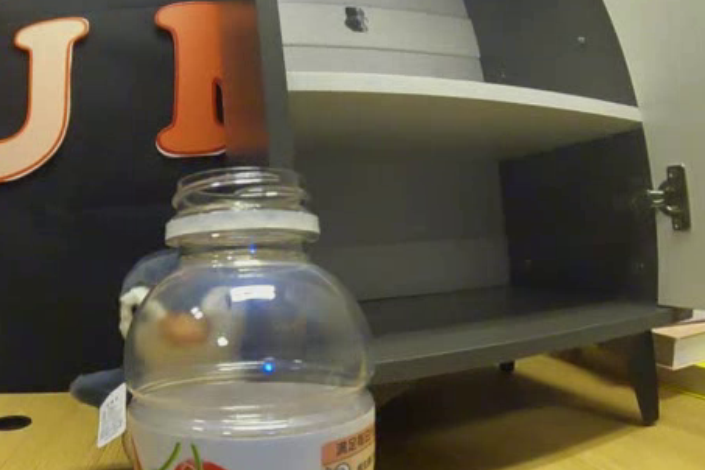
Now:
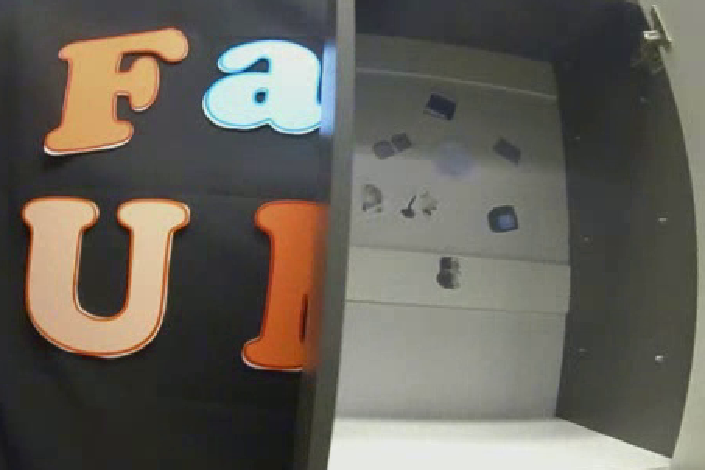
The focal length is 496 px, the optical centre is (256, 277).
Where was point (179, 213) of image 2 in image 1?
[78, 26]
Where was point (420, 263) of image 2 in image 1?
[326, 12]
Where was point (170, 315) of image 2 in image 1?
[75, 118]
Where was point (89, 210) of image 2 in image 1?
out of view
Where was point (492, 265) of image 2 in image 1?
[395, 14]
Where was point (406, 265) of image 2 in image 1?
[313, 13]
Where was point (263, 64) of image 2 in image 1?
out of view
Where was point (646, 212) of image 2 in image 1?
out of view
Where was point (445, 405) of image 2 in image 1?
hidden
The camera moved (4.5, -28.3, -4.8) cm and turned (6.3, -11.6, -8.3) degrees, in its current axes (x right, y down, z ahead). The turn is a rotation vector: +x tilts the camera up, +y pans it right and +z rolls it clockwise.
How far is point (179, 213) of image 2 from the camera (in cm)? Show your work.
In image 1: (78, 26)
Lens distortion: too large to triangulate
Estimated depth ≈ 82.2 cm
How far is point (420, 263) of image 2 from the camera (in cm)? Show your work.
In image 1: (326, 12)
Lens distortion: too large to triangulate
Estimated depth ≈ 62.1 cm
